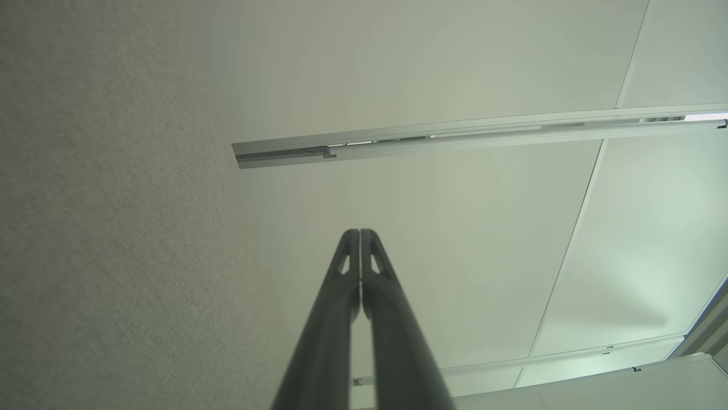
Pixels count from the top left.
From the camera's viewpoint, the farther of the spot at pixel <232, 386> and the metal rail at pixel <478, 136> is the metal rail at pixel <478, 136>.
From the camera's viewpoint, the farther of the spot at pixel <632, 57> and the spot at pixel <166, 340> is the spot at pixel <632, 57>.
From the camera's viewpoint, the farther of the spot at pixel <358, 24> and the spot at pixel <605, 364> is the spot at pixel <605, 364>.
